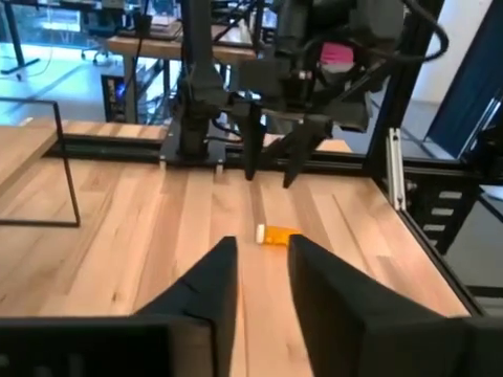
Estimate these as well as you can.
Can you tell me the distance from the gripper's fingers to the orange medicine bottle at (270,235)? -> approx. 38.4 centimeters
